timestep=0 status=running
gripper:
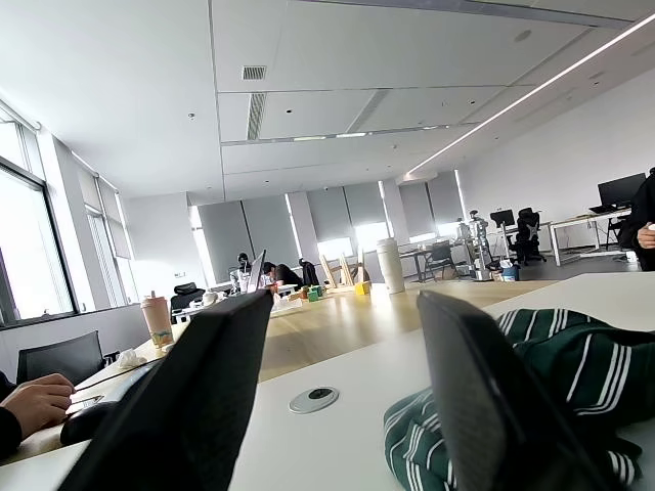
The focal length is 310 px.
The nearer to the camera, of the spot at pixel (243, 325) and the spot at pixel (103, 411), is the spot at pixel (243, 325).
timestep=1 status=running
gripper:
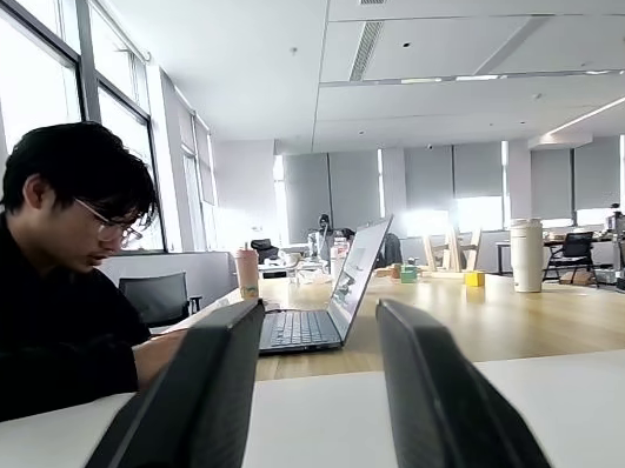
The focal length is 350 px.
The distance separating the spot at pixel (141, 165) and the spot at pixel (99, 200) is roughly ten centimetres.
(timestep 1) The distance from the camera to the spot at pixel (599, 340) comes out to fifty-two centimetres.
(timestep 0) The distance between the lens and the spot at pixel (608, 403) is nineteen centimetres.
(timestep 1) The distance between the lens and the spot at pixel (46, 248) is fifty-eight centimetres.
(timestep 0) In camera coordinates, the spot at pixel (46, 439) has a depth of forty-two centimetres.
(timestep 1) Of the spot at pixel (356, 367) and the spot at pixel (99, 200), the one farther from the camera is the spot at pixel (99, 200).
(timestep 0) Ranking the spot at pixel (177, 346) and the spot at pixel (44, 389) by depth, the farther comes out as the spot at pixel (44, 389).
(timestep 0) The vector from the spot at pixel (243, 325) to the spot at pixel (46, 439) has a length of fifty-six centimetres.
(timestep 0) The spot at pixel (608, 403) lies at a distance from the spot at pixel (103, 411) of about fifty-seven centimetres.
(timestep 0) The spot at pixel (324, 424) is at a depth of twenty-nine centimetres.
